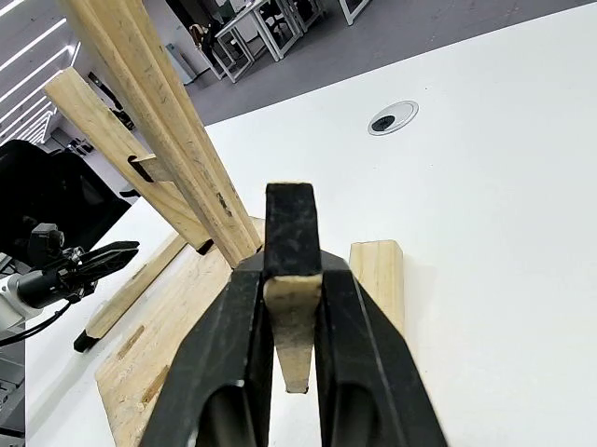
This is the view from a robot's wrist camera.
point column 351, row 261 observed depth (m) ... 0.215
closest between point column 125, row 88 and point column 164, row 243 ... point column 125, row 88
point column 520, row 88 vs point column 202, row 317 farther ... point column 520, row 88
viewer distance to point column 298, row 155 (m) ... 0.417
point column 392, row 187 distance to camera (m) ... 0.272
